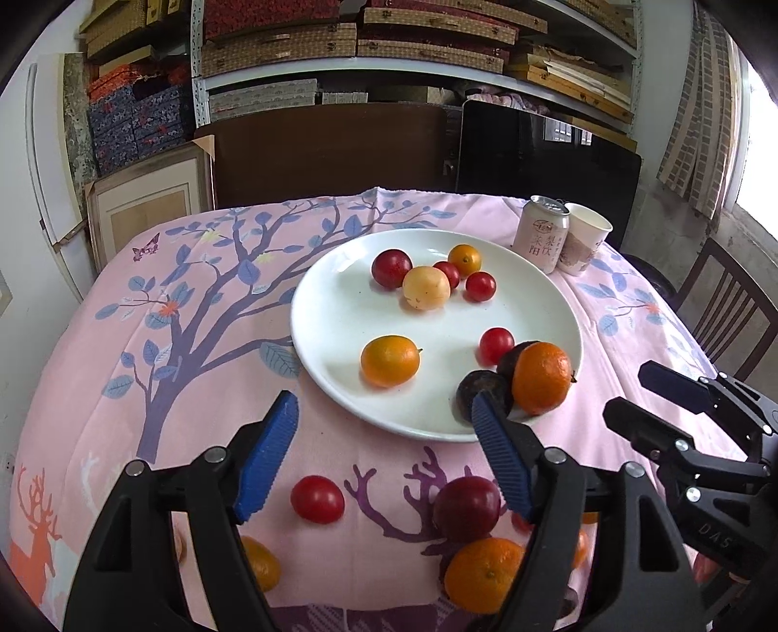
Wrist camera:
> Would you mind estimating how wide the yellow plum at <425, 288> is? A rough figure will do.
Something like 4 centimeters.
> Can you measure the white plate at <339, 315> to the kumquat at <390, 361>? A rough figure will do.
The distance is about 9 centimeters.
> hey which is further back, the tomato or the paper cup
The more distant is the paper cup.
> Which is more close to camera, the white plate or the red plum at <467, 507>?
The red plum, I think.
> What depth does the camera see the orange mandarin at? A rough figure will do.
The camera is 16 centimeters from the orange mandarin.
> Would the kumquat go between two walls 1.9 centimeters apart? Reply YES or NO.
NO
